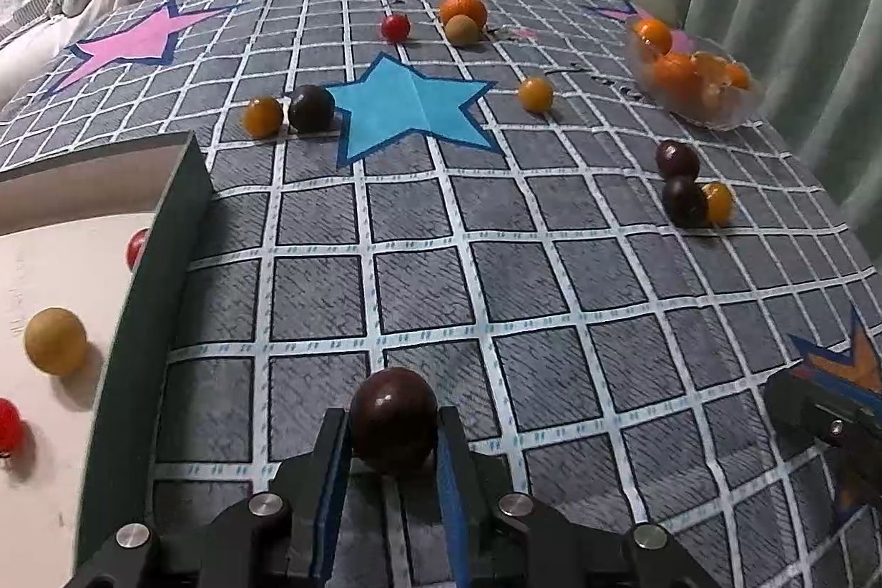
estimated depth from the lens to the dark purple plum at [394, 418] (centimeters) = 11.0
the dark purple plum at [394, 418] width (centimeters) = 2.3
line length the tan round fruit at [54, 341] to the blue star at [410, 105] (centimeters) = 22.0
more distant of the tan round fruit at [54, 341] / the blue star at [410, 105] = blue star
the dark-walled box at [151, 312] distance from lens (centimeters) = 13.6
